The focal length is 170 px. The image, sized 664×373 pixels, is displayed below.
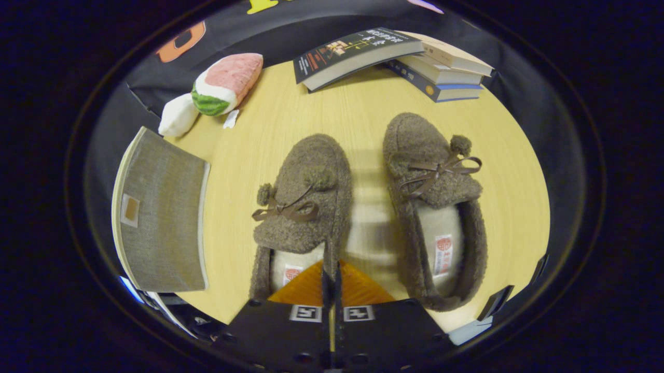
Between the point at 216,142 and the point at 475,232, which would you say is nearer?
the point at 475,232

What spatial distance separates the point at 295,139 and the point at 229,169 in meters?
0.128

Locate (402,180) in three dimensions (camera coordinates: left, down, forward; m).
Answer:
(-0.052, -0.008, 0.125)

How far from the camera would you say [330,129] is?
0.235 meters

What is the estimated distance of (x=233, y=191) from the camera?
222 millimetres

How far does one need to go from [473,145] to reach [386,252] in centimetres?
23.8

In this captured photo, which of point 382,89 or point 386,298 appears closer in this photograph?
point 386,298

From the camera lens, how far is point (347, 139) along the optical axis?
225mm

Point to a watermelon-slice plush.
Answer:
(225, 83)

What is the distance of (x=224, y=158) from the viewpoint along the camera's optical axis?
0.249 meters

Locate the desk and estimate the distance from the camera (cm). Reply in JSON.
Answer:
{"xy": [363, 108], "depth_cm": 24.5}

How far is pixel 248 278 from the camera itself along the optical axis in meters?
0.174

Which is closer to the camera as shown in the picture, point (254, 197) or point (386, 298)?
point (386, 298)

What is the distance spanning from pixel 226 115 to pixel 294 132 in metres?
0.235

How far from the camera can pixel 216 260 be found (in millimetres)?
189

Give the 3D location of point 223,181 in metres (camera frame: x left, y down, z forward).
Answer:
(0.189, -0.016, 0.232)

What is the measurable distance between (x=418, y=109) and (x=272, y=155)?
25.8 cm

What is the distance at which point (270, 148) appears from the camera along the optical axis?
23.8 cm

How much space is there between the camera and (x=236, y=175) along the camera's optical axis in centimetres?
23.1
